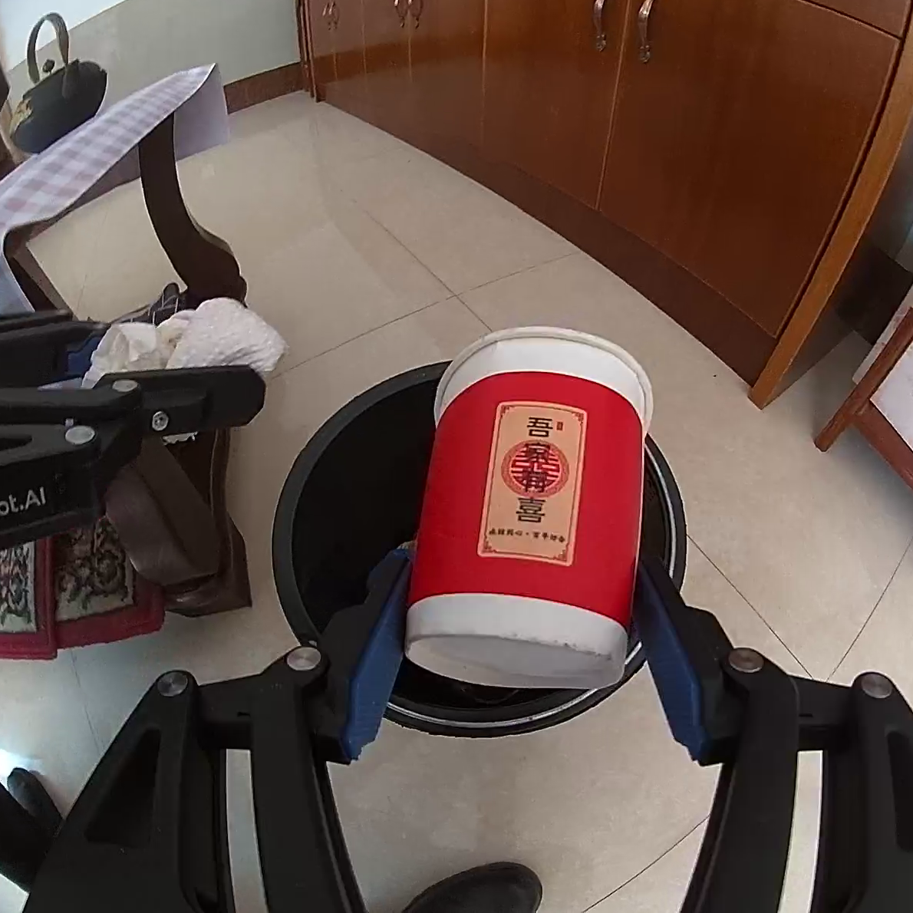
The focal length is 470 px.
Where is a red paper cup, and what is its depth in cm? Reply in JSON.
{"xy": [522, 581], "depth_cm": 9.1}
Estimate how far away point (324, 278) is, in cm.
77.5
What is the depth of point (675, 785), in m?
0.359
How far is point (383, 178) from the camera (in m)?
1.037
